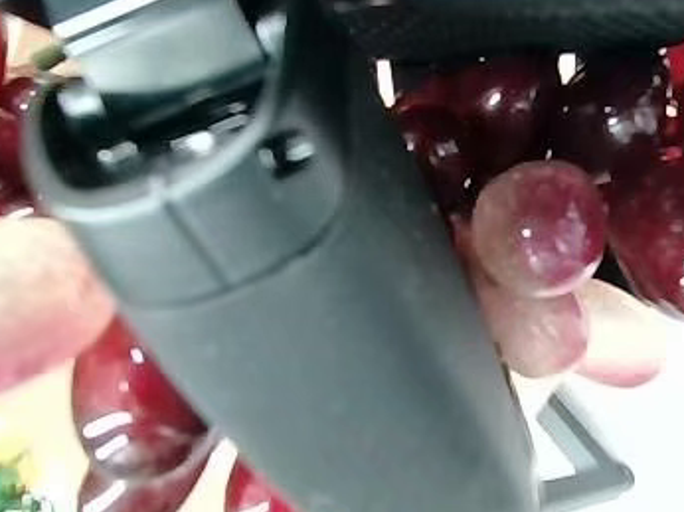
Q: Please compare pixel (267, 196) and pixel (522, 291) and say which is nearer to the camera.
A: pixel (267, 196)
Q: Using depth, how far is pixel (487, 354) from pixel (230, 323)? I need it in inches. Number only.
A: 1.4
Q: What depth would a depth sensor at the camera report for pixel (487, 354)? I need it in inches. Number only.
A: 3.1
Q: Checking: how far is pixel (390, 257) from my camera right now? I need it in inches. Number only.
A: 2.5
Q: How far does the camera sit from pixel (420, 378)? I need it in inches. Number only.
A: 2.7
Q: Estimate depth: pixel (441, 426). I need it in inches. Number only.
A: 2.9
